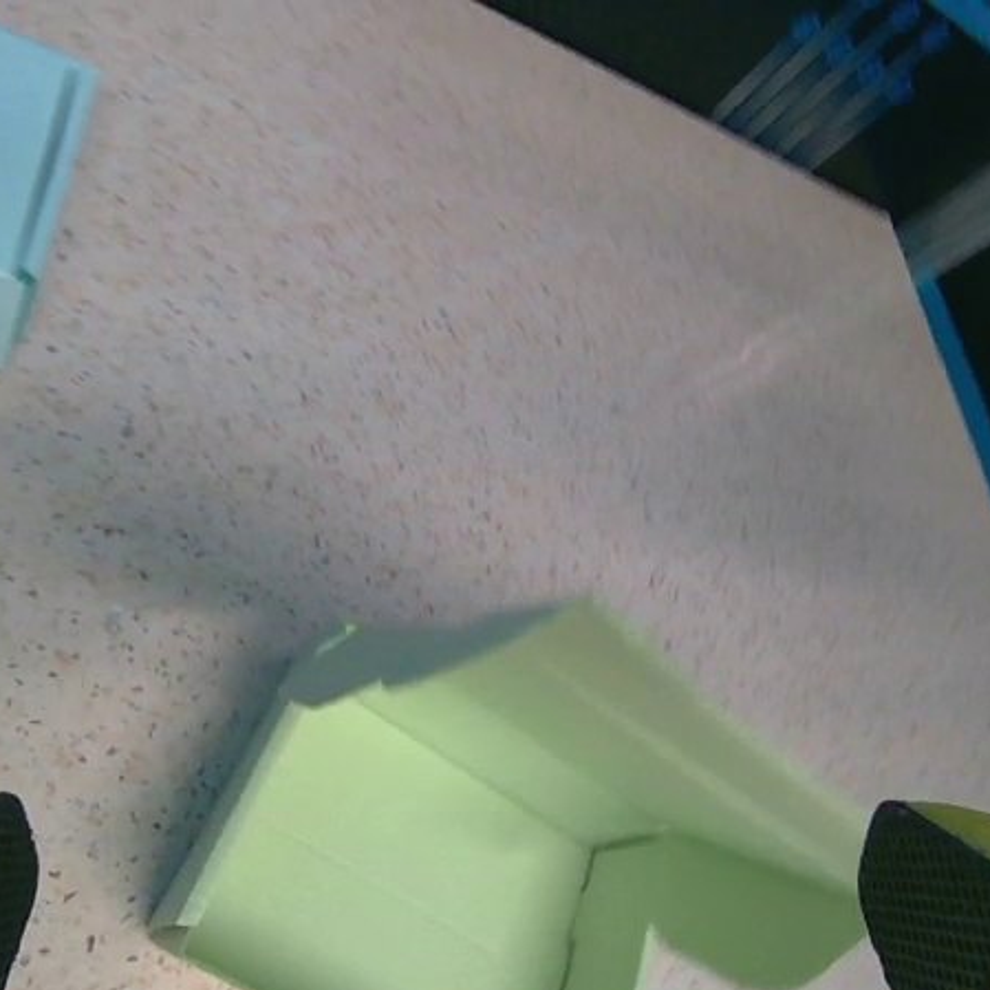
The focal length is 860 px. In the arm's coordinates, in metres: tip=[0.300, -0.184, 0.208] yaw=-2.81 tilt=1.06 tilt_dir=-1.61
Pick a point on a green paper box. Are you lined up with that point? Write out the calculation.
Green paper box: at (461, 827)
Spot straight below the gripper: (71, 912)
Error right in the picture ≈ 0.131 m
Error up in the picture ≈ 0.034 m
Picture right, in the arm's axes = (cos(yaw), sin(yaw)) = (cos(-2.81), sin(-2.81)) = (-0.946, -0.326)
Picture up, in the arm's axes = (-sin(yaw), cos(yaw)) = (0.326, -0.946)
Move = error right × picture right + error up × picture up = 0.131 × (-0.946, -0.326) + 0.034 × (0.326, -0.946) = (-0.113, -0.075) m
Target = tip + move = (0.300, -0.184) + (-0.113, -0.075) = (0.187, -0.259) m
Length of the move = √((-0.113)² + (-0.075)²) = 0.136 m
Lined up (within 0.02 m)? 0.136 ≥ 0.02, so no
